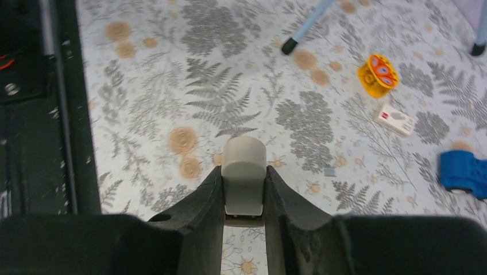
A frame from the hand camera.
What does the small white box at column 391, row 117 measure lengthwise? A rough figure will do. 6 centimeters, roughly.
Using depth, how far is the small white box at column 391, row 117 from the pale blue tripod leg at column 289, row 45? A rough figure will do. 19 centimeters
